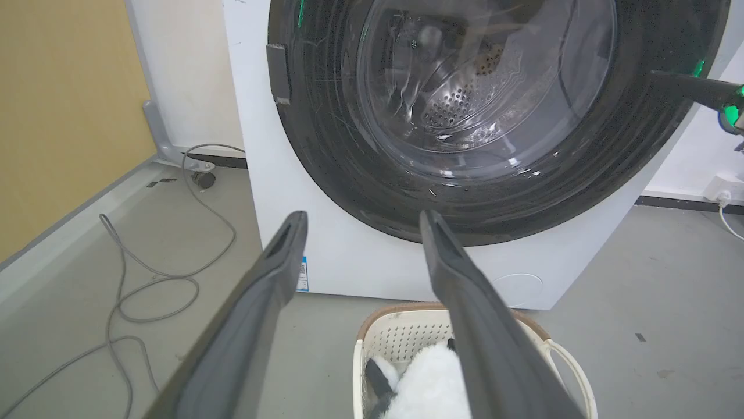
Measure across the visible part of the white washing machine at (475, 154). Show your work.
Actual size ≈ 59.8 cm
Edges: (246, 154), (665, 154)
Size in pixels = 665 − 246 = 419 px
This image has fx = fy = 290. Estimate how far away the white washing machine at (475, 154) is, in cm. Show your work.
Distance from the camera = focal length × actual size ÷ size in pixels = 290 × 59.8 ÷ 419 = 41.4 cm
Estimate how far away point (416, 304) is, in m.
0.453
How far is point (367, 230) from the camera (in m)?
0.492
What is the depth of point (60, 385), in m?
0.452
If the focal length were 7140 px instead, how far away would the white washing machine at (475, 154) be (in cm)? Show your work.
Distance from the camera = focal length × actual size ÷ size in pixels = 7140 × 59.8 ÷ 419 = 1019.0 cm
